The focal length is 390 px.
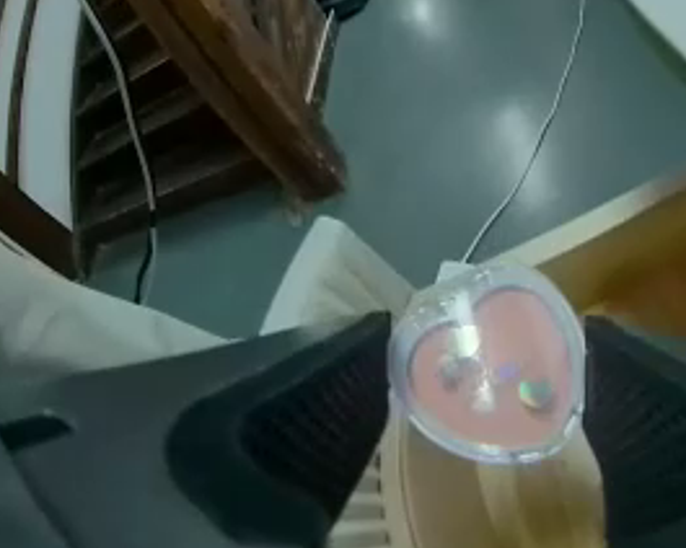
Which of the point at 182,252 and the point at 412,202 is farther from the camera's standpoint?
the point at 182,252

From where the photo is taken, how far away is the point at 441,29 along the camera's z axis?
1.416m

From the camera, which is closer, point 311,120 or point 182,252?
point 311,120

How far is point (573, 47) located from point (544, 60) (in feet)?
0.393

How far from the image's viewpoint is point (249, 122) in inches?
40.70

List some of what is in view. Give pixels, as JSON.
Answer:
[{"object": "clear round makeup case", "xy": [485, 373]}]

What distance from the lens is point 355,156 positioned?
4.262 ft

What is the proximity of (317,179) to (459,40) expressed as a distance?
82.2cm

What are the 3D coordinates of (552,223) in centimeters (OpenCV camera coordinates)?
(48.9, -9.8, 84.4)

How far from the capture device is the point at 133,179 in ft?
5.600

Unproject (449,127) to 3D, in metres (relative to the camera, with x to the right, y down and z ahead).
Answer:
(0.316, -0.447, 1.138)

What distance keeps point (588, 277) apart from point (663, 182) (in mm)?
76

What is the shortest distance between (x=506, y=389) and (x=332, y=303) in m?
0.088

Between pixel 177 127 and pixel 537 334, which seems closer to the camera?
pixel 537 334

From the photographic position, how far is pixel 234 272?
4.462ft

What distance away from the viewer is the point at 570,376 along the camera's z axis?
9.4cm

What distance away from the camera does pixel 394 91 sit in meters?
1.363

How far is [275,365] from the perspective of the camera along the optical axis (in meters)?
0.074
